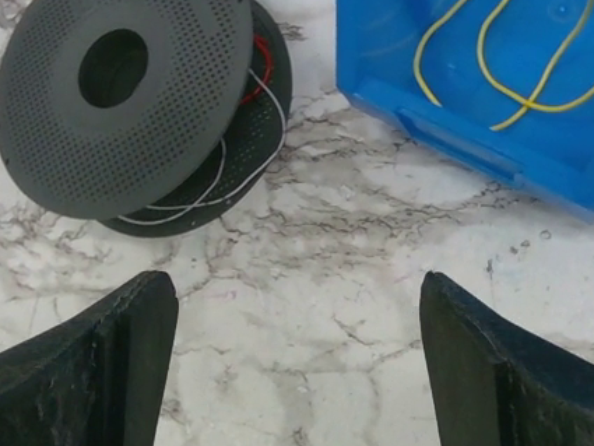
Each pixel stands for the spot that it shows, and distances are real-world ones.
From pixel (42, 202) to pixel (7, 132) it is 64 mm.
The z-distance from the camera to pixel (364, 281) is 367 mm.
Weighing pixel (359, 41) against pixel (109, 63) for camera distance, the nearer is pixel (359, 41).
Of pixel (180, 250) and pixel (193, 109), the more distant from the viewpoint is pixel (180, 250).
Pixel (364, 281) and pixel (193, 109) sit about 144 mm from each other.
